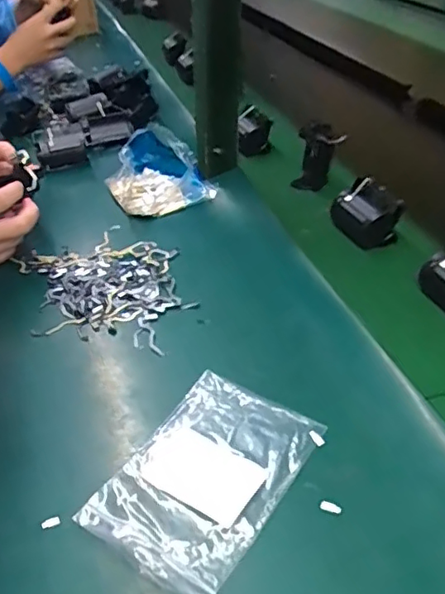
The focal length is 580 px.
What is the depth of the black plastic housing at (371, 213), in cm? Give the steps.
Edge pixels: (337, 195), (394, 239)
True size ≈ 7.4 cm
Size in pixels = √((394 - 337)² + (239 - 195)²) = 72 px
Distance = focal length × true size / size in pixels = 580 × 7.4 / 72 = 59.6 cm
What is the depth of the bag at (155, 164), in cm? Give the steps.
Edge pixels: (135, 131), (185, 208)
True size ≈ 11.0 cm
Size in pixels = √((185 - 135)² + (208 - 131)²) = 92 px
Distance = focal length × true size / size in pixels = 580 × 11.0 / 92 = 69.3 cm
